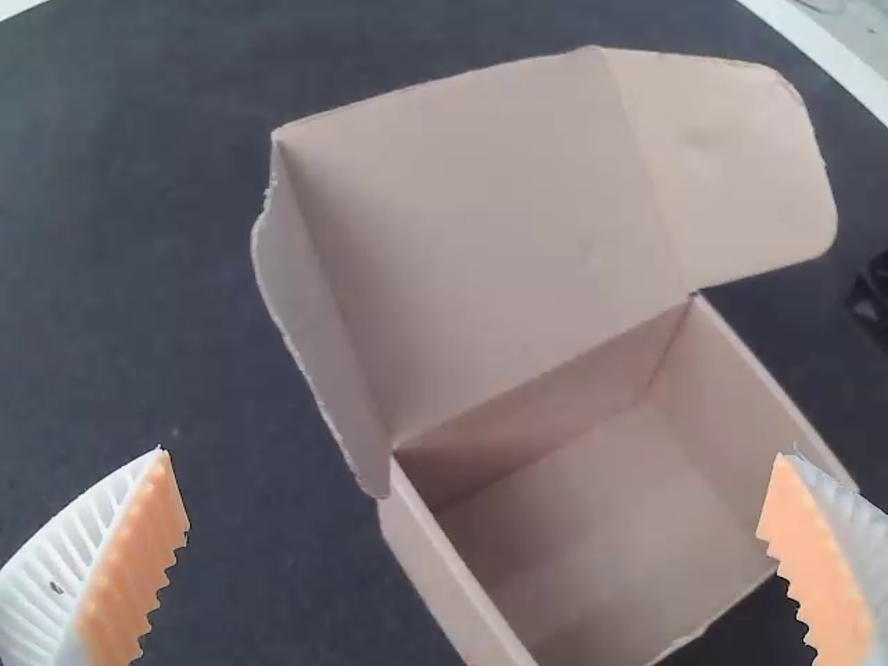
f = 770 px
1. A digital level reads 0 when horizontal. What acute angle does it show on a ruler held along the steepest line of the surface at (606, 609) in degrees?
0°.
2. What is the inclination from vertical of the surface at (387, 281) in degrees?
46°.
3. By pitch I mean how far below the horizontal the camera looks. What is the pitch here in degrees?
54°.
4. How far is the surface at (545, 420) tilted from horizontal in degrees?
88°.
